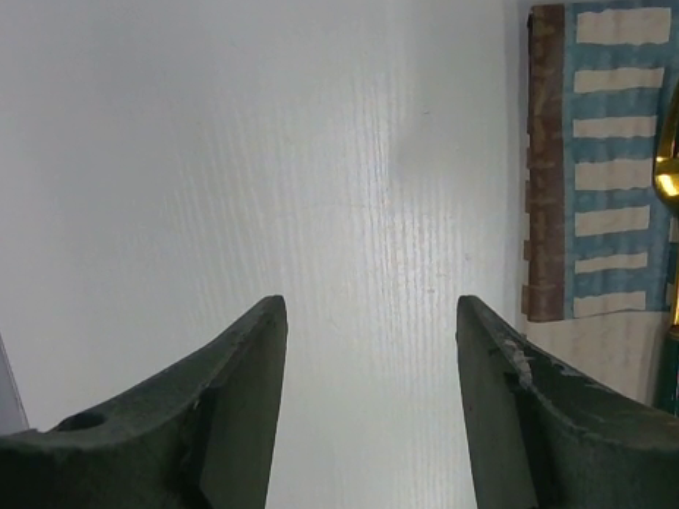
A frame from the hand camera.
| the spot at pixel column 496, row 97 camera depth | 22.4 cm |
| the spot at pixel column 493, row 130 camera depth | 22.9 cm |
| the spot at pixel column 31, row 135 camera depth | 28.2 cm |
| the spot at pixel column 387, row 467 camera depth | 30.2 cm |
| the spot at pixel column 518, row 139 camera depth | 22.7 cm |
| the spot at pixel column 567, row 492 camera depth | 6.3 cm |
